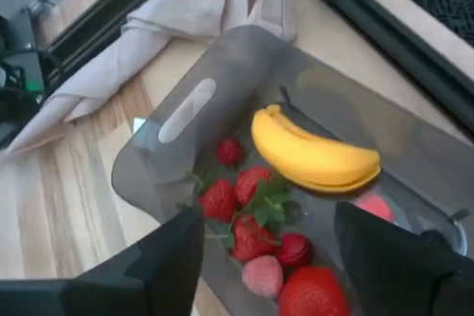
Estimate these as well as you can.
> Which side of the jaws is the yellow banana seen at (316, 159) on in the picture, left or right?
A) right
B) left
A)
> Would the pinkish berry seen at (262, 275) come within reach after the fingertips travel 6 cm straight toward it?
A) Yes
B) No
B)
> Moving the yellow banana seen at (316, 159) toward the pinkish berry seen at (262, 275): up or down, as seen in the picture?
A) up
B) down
B)
